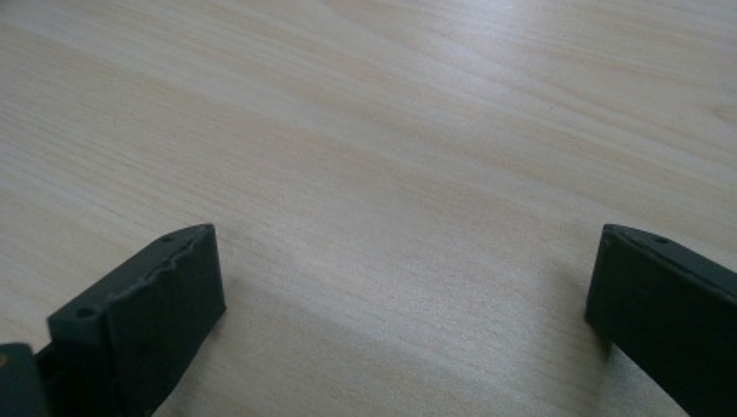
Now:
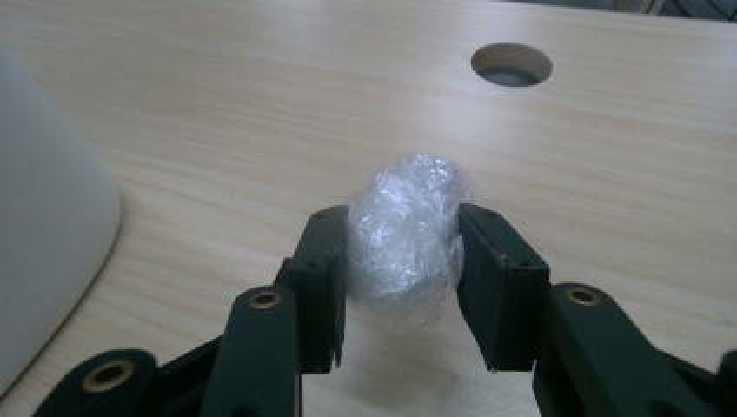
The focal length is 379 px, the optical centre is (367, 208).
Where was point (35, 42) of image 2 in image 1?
out of view
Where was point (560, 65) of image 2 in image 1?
out of view
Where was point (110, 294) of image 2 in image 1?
out of view
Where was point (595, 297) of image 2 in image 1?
on the gripper
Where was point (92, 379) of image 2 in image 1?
on the gripper
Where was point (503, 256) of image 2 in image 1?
on the gripper
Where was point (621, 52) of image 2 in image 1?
out of view
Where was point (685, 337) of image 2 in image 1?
out of view
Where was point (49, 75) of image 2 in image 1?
out of view
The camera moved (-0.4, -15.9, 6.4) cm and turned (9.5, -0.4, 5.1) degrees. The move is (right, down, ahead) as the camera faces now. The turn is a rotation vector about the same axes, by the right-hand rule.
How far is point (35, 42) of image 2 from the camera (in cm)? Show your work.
In image 1: out of view, so can't triangulate
Estimated depth ≈ 28.5 cm
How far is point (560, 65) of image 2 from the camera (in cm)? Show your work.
In image 1: out of view, so can't triangulate
Estimated depth ≈ 23.2 cm
